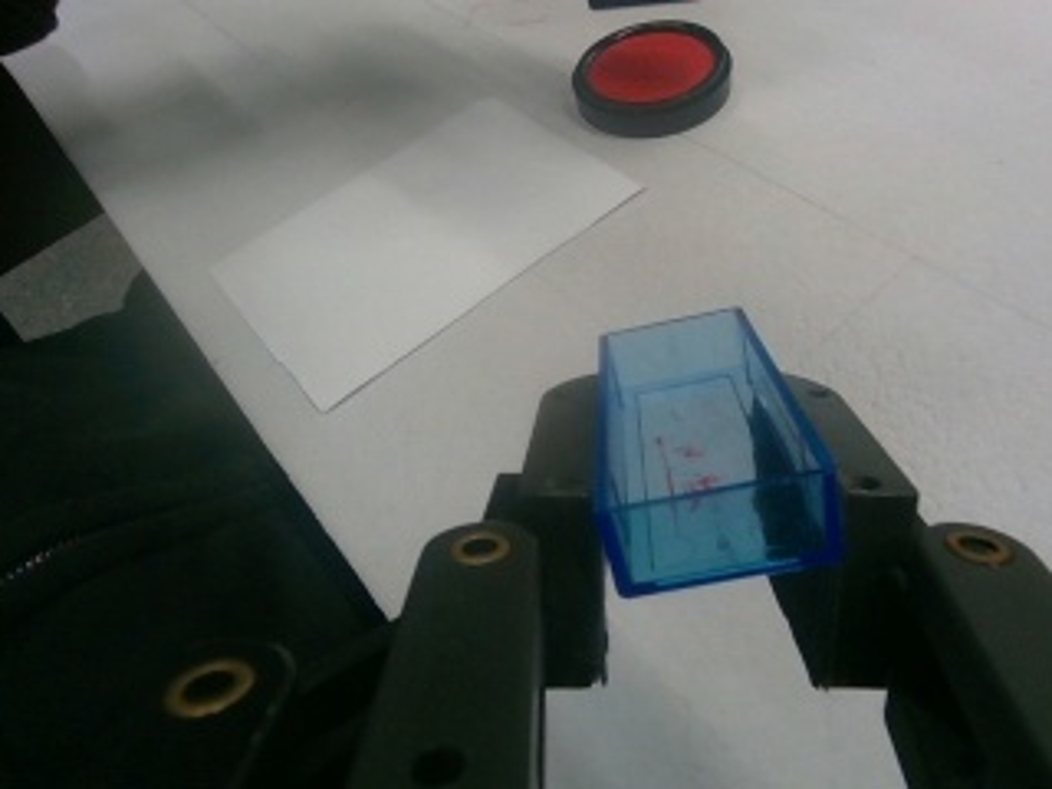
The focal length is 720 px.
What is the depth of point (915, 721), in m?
0.071
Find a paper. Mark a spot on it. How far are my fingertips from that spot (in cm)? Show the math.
Where the fingertips would meet: pixel (676, 435), depth ≈ 11.2 cm
Paper: pixel (396, 254), depth ≈ 27.9 cm
Ahead = object depth − fingertip depth = 27.9 − 11.2 = 16.7 cm
Right of the fingertips ≈ -9.6 cm
Down from the fingertips ≈ -6.1 cm
Distance = √(ahead² + right² + down²) = √(16.7² + (-9.6)² + (-6.1)²) = 20.2 cm
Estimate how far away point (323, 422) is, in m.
0.237
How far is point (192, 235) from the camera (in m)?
0.304
